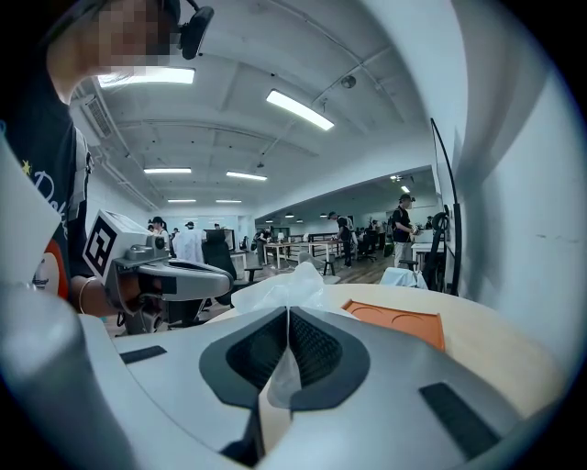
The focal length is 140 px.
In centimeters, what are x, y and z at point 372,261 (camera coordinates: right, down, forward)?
(271.3, 77.3, 421.8)

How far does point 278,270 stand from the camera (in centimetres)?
429.0

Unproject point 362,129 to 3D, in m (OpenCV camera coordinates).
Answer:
(1.505, -2.303, 2.305)

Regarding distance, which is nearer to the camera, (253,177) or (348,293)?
(348,293)

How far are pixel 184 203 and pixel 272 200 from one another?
12.813 ft

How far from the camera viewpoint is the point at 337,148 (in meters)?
3.141

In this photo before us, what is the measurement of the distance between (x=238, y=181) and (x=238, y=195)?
709mm

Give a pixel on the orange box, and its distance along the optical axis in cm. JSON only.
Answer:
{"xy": [400, 321], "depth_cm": 22.9}

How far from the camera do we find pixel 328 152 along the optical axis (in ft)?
11.036

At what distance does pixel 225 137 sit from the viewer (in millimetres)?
2685

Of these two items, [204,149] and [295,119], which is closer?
[295,119]

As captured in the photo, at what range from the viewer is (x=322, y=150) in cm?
347.3

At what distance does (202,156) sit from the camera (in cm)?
326.8

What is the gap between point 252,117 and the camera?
215.4 cm

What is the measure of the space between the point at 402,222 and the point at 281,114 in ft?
10.140

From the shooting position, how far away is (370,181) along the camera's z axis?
2.732 meters

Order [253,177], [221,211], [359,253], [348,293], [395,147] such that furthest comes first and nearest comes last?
[221,211], [359,253], [253,177], [395,147], [348,293]

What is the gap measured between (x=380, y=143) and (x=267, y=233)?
13.537ft
